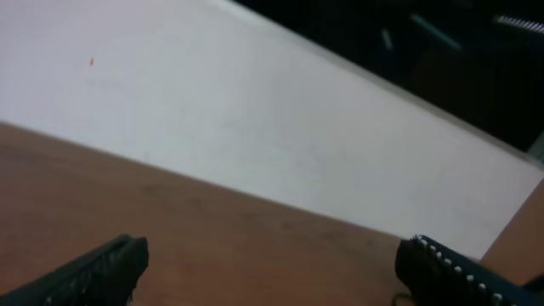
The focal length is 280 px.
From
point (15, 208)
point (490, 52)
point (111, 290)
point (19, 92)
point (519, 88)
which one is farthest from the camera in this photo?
point (519, 88)

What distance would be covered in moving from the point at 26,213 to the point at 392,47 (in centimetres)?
75.6

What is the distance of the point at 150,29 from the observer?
0.521 m

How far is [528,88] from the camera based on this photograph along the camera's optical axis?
774 millimetres

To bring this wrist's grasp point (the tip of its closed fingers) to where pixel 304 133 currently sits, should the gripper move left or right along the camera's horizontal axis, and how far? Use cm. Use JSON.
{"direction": "right", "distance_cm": 7.4}

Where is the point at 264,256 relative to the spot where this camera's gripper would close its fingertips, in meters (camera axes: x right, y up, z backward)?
(-0.014, -0.143, -0.379)

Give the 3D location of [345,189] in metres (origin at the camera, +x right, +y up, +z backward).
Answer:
(0.190, -0.096, -0.731)

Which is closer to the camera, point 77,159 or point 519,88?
point 77,159

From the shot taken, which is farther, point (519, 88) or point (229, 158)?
point (519, 88)

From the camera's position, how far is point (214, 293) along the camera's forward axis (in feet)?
1.178

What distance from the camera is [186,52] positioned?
0.546 metres

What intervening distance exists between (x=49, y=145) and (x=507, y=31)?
3.563ft

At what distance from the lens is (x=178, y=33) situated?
0.532 metres

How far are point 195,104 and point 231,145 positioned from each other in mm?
120

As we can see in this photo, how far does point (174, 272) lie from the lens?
362 mm

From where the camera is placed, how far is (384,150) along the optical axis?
0.713 metres

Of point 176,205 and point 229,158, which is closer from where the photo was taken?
point 176,205

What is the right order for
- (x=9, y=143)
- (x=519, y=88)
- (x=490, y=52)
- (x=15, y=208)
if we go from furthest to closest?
(x=519, y=88)
(x=490, y=52)
(x=9, y=143)
(x=15, y=208)

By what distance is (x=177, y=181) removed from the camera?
581 mm

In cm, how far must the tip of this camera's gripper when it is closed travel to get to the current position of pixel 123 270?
4.7

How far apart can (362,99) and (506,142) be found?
20.69 inches

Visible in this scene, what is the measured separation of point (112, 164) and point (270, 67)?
0.373 m

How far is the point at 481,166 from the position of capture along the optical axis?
2.624 ft

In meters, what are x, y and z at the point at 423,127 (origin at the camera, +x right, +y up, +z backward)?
(0.389, 0.069, -0.713)

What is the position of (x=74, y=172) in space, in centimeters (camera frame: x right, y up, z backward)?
(-33.9, -3.3, -46.5)

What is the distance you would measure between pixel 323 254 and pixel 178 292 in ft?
1.031

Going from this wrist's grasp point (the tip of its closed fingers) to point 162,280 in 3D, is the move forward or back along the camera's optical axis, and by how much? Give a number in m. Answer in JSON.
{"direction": "forward", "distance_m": 0.247}
